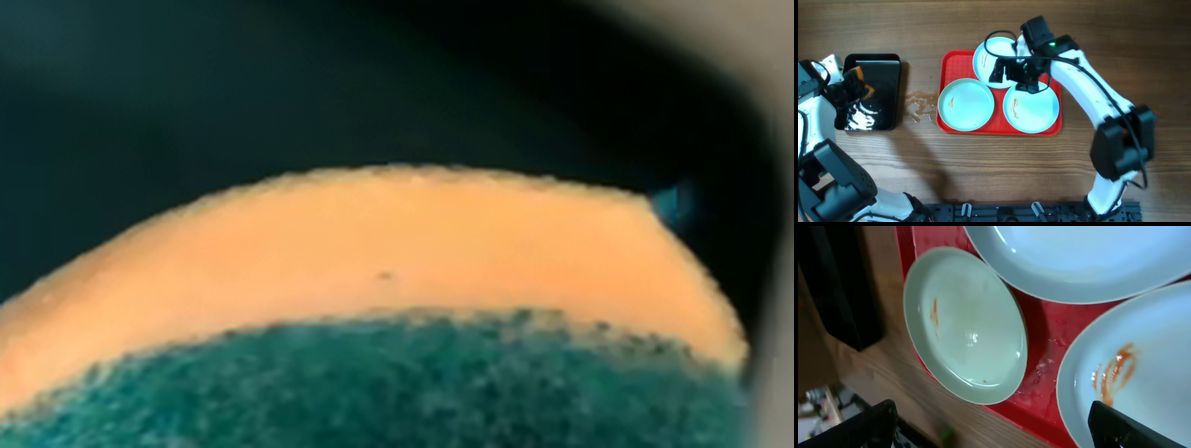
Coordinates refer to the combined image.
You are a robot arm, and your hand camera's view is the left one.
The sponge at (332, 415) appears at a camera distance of 2.6 inches.
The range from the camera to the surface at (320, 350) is 2.6 inches.
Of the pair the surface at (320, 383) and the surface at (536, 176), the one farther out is the surface at (536, 176).
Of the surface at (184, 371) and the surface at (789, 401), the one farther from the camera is the surface at (789, 401).
